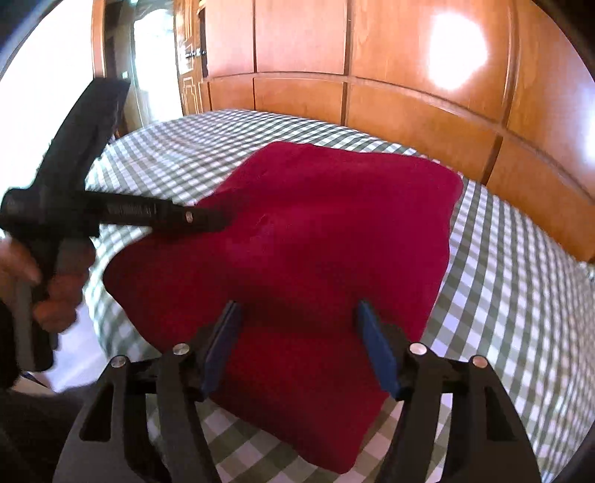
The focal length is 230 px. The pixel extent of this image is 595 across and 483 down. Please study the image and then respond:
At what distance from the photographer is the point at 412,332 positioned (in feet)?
0.377

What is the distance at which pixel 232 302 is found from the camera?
0.347 ft

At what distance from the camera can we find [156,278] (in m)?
0.134

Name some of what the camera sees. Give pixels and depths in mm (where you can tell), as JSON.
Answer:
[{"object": "bright doorway", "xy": [156, 55]}, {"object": "glossy wooden headboard", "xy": [409, 111], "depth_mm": 385}]

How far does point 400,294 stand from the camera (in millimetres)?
125

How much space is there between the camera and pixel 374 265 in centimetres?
13.3

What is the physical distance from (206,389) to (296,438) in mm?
57

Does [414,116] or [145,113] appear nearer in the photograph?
[414,116]

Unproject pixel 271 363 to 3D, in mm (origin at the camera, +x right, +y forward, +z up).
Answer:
(-12, 102, -54)

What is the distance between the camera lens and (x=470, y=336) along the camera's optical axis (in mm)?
131

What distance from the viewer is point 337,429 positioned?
3.24 inches

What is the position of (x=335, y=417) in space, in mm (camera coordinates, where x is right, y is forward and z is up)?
(19, 86, -78)

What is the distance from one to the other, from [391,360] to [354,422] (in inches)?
1.89

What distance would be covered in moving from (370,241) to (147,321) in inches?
5.97

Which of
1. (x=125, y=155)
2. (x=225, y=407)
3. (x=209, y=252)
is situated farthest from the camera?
(x=125, y=155)

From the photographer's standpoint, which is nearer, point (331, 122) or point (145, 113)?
point (331, 122)

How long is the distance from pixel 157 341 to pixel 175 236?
80 mm

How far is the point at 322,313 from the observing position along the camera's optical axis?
0.117 meters
